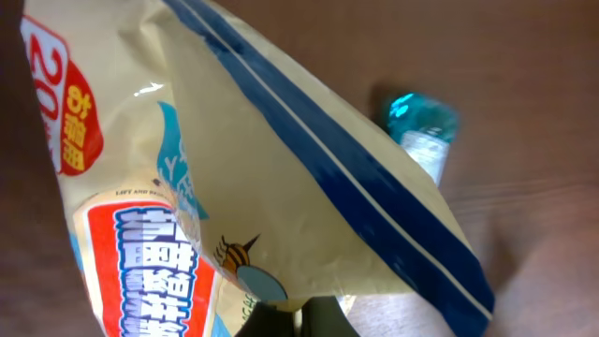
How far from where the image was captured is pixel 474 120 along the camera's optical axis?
1.259 feet

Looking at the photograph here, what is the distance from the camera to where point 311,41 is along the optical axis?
1.024 ft

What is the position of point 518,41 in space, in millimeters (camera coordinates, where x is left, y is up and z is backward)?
(-289, 169, -398)

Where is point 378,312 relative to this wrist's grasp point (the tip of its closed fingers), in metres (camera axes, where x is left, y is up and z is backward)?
(-0.094, -0.137, -0.266)

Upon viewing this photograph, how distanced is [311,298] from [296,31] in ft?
0.953

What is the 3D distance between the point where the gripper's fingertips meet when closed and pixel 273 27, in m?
0.270

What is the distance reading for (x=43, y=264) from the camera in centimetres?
25.5

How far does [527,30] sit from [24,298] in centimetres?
62.7

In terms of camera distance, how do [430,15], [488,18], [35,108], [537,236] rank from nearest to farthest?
1. [35,108]
2. [430,15]
3. [488,18]
4. [537,236]

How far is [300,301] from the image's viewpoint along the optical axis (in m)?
0.070

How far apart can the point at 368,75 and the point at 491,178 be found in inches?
8.76

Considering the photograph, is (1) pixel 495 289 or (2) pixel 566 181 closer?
(1) pixel 495 289

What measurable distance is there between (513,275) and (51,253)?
547 millimetres

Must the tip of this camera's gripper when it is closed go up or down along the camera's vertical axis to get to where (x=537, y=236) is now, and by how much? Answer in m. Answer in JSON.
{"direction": "down", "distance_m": 0.064}

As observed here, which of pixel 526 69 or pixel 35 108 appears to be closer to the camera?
pixel 35 108

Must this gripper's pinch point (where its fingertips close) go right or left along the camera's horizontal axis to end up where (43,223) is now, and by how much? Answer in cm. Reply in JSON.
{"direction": "left", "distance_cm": 21.5}

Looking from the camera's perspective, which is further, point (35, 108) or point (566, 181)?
point (566, 181)

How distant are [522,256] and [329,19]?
0.416 metres

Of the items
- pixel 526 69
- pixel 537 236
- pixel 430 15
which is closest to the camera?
pixel 430 15

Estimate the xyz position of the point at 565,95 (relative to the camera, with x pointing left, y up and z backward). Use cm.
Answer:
(-38.1, 10.5, -43.2)

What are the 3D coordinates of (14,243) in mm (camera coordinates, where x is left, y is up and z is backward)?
(236, -62, -248)

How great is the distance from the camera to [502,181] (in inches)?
15.97

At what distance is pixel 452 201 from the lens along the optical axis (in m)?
0.382

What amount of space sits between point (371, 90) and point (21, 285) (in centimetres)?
37.2

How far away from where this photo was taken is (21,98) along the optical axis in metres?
0.243

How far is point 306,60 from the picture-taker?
1.024 feet

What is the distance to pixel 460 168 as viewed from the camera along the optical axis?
38.2 centimetres
